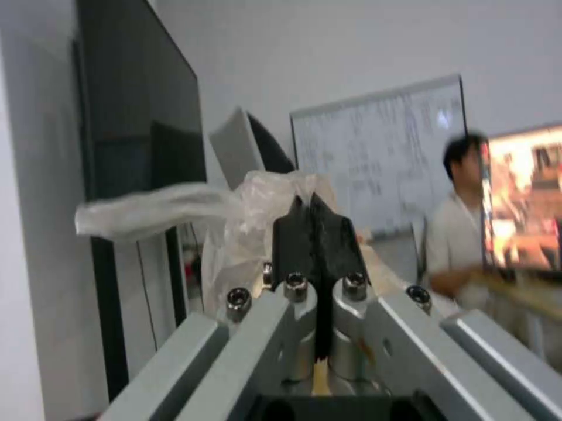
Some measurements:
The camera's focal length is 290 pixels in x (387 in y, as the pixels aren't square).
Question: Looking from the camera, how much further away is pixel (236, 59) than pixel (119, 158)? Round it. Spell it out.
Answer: Two hundred thirteen centimetres.

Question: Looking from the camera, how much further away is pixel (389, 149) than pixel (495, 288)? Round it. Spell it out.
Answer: One hundred fifty-one centimetres.

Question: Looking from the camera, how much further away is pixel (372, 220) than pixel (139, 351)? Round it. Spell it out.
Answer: One hundred sixty centimetres.

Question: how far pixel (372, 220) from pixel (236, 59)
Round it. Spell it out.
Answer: One hundred eighty-two centimetres.

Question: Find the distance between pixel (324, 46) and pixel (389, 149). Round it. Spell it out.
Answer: One hundred one centimetres.

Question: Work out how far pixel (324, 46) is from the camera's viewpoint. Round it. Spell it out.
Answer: Two hundred eighty-five centimetres.

